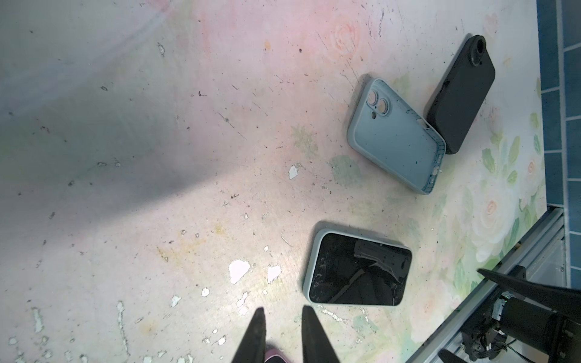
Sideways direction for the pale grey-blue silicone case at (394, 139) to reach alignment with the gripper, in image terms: left.
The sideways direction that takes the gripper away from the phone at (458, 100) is left.
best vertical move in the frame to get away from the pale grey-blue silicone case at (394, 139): down
